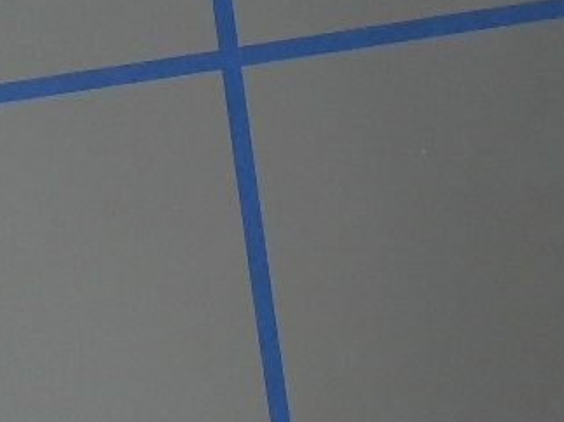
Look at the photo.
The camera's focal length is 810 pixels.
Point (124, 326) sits 0.409 meters from the camera.
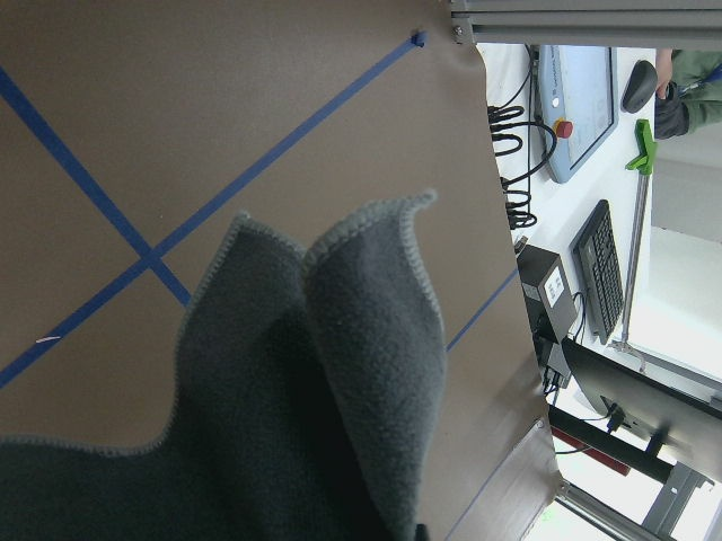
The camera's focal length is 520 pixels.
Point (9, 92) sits 0.305 meters from the camera.
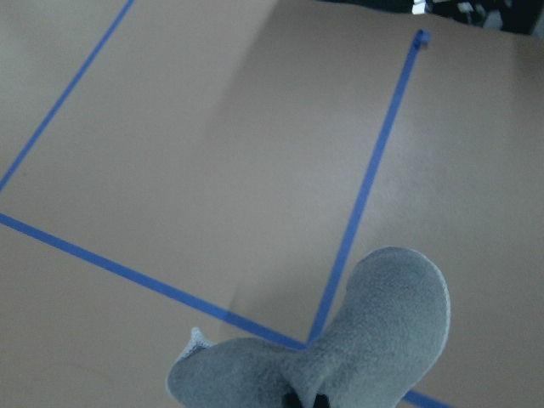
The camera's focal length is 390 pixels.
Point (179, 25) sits 0.505 meters from the camera.
